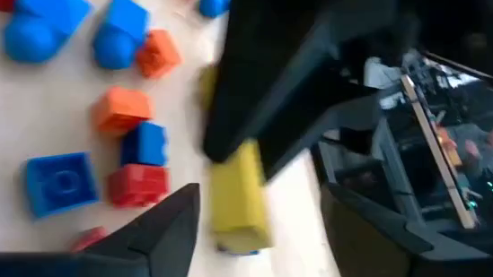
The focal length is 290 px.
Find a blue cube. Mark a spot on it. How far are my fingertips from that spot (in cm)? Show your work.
Where the fingertips would meet: at (257, 193), depth: about 10.9 cm
Blue cube: at (61, 188), depth: about 16.5 cm
Ahead = object depth - fingertip depth = 16.5 - 10.9 = 5.6 cm
Right of the fingertips: about -10.6 cm
Down from the fingertips: about 0.7 cm
Total distance = sqrt(ahead^2 + right^2 + down^2) = sqrt(5.6^2 + (-10.6)^2 + 0.7^2) = 12.0 cm
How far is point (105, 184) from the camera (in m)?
0.205
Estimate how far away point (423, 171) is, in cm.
212.7
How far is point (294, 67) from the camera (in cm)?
9.1
